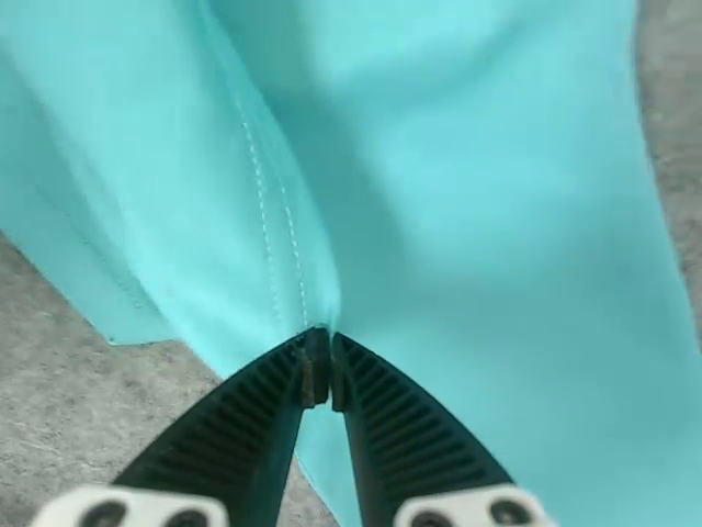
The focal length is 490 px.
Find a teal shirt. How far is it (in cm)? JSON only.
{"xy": [472, 177], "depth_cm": 14.5}
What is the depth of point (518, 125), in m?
0.139
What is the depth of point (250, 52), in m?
0.134
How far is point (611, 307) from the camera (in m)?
0.158
